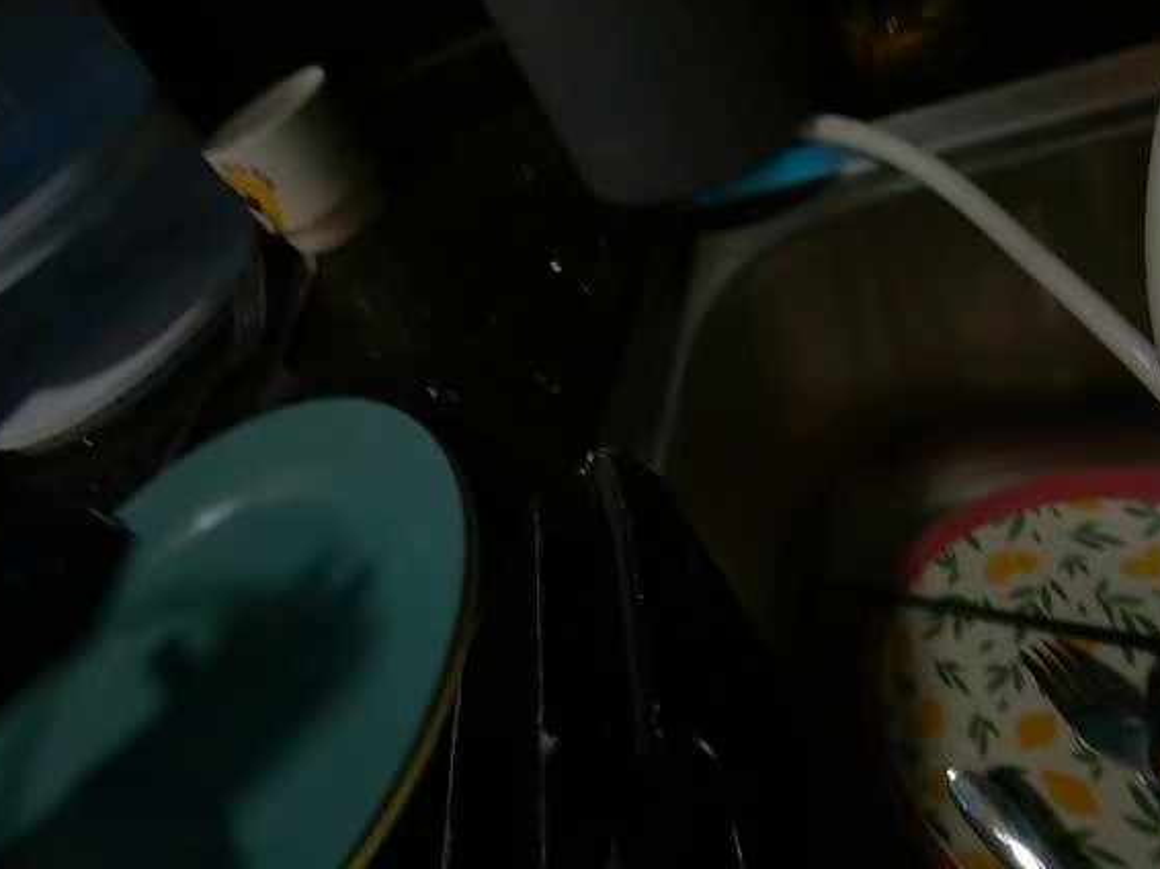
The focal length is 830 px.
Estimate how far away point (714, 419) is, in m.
0.333
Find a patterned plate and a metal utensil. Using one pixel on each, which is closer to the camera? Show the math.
Patterned plate: at (1083, 546), depth ~ 36.3 cm
Metal utensil: at (1095, 699), depth ~ 32.0 cm
Compare the depths: 32.0 < 36.3
Closer: metal utensil
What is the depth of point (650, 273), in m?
0.345
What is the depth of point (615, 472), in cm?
9.3
